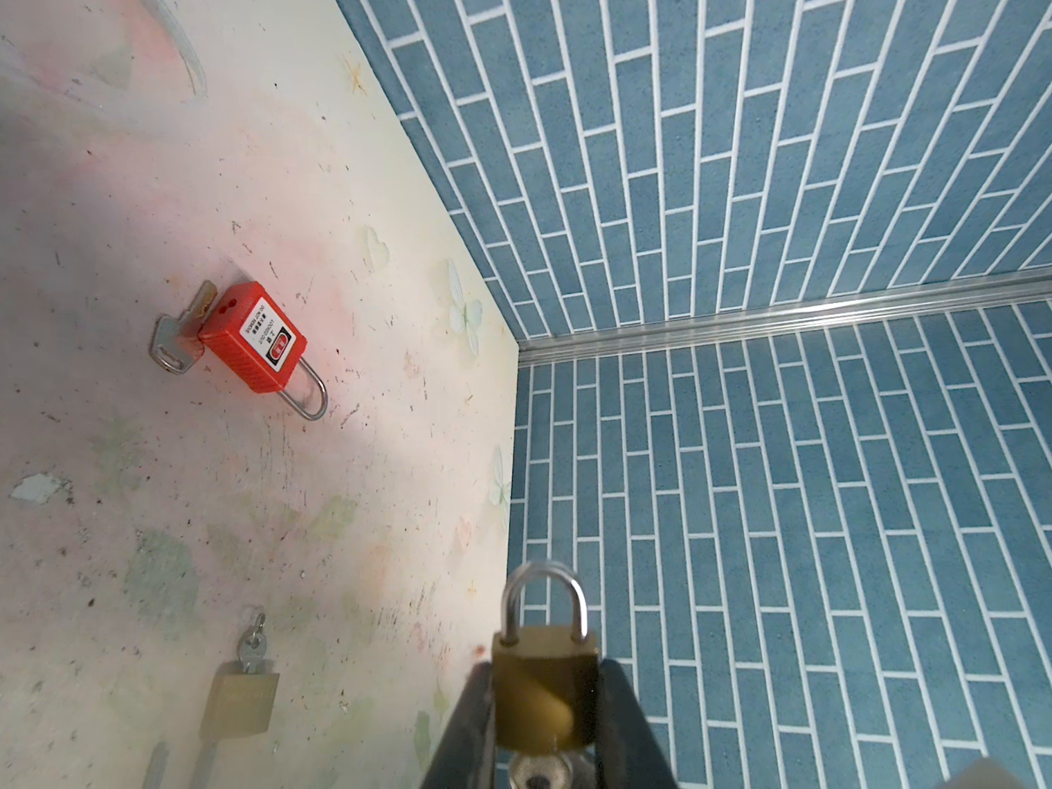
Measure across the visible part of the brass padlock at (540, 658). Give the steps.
Physical size: about 2.0 cm
Edge pixels: (492, 658), (599, 658)
Size in pixels = 599 - 492 = 107 px
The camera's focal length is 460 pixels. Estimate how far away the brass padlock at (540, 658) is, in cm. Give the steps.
Distance from the camera = focal length * physical size / size in pixels = 460 * 2.0 / 107 = 8.6 cm
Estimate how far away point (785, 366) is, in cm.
73.8
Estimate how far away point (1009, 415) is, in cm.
62.7
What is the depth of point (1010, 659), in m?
0.530
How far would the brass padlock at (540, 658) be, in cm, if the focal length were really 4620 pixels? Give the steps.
Distance from the camera = focal length * physical size / size in pixels = 4620 * 2.0 / 107 = 86.4 cm
